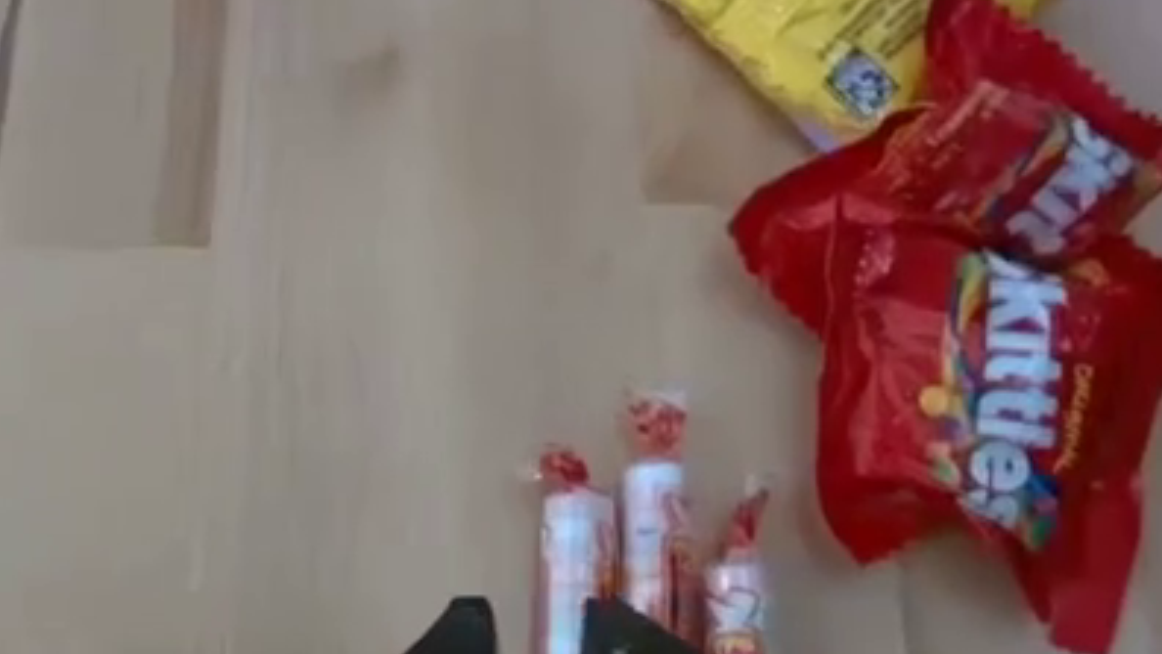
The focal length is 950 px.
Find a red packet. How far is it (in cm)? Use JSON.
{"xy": [1005, 362], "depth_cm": 16.7}
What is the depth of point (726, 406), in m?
0.183
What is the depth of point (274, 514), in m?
0.173
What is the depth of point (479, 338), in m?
0.184
